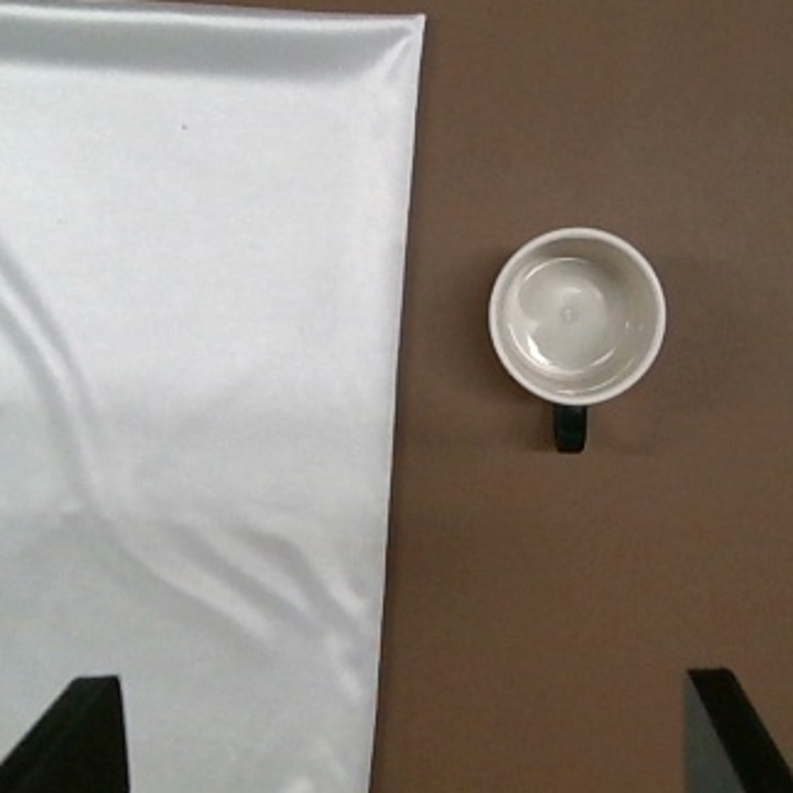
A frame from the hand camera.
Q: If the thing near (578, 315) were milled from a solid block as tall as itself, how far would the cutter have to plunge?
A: Roughly 79 mm
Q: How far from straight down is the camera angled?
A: Roughly 9°
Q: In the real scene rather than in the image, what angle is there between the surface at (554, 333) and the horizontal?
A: Roughly 1°
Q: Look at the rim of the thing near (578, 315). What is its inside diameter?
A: Roughly 88 mm
